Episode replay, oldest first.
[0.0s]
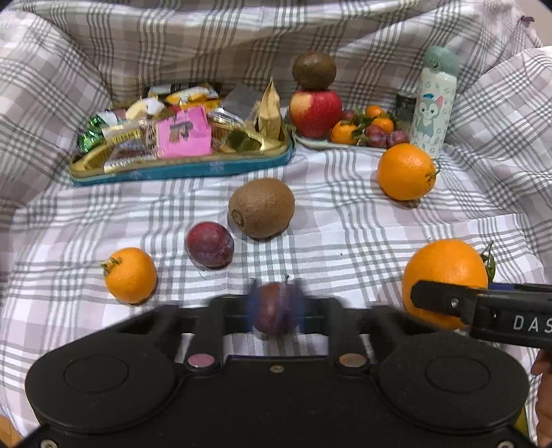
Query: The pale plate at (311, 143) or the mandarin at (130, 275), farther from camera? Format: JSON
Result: {"estimate": "pale plate"}
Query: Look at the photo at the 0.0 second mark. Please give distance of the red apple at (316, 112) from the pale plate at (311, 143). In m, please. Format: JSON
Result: {"estimate_m": 0.044}
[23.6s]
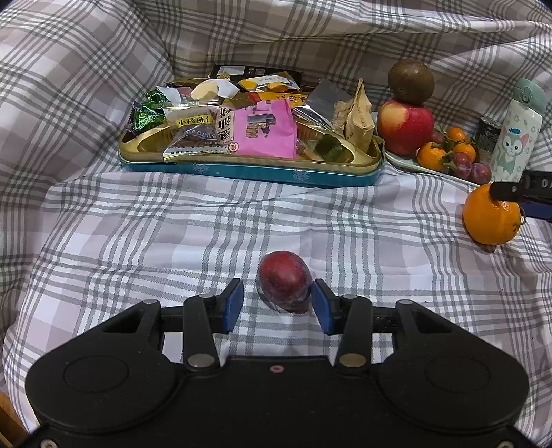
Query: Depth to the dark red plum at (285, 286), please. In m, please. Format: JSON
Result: {"estimate_m": 0.161}
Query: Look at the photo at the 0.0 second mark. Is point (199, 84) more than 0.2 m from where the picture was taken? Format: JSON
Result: {"estimate": true}
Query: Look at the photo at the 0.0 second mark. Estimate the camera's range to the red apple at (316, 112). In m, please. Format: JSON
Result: {"estimate_m": 0.320}
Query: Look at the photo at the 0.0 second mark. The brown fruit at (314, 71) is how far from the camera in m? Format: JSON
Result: {"estimate_m": 0.291}
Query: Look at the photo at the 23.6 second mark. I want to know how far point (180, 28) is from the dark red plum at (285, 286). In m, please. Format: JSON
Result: {"estimate_m": 0.383}
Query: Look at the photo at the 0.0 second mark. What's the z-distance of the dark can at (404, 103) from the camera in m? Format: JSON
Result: {"estimate_m": 0.382}
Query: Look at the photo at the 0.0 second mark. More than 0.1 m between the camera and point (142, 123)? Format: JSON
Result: {"estimate": true}
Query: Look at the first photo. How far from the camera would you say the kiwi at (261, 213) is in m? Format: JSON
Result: {"estimate_m": 0.213}
